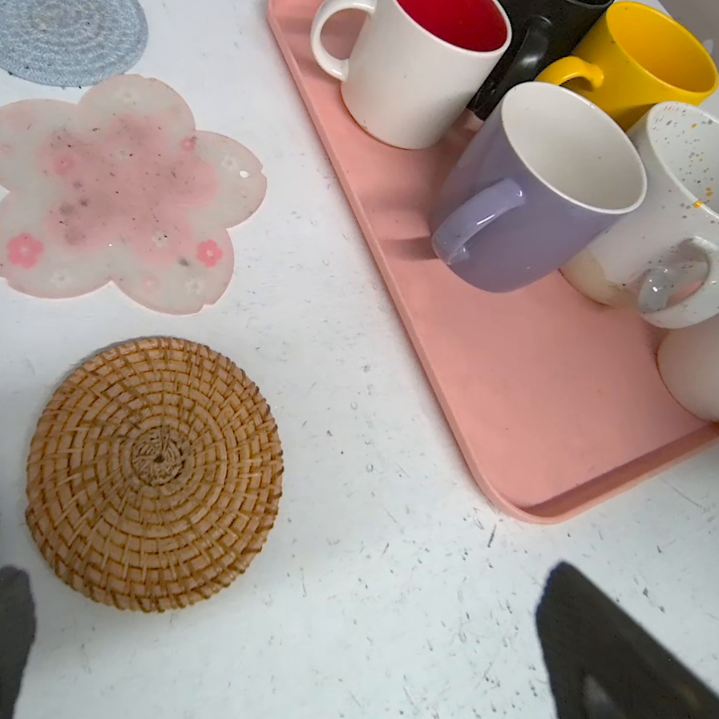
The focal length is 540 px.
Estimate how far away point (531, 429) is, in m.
0.296
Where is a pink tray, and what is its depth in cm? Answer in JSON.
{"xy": [566, 417], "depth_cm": 30.7}
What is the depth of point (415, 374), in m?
0.296
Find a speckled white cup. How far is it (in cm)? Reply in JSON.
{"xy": [683, 153], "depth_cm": 34.4}
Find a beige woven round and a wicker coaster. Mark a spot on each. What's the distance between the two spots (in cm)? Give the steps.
Beige woven round: pixel (154, 450), depth ~ 23.3 cm
Wicker coaster: pixel (53, 16), depth ~ 34.0 cm
Difference across the image ~ 24.0 cm
Depth difference = 34.0 - 23.3 = 10.7 cm
Distance = sqrt(difference across the image**2 + depth difference**2) = sqrt(24.0**2 + 10.7**2) = 26.3 cm
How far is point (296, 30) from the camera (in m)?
0.407
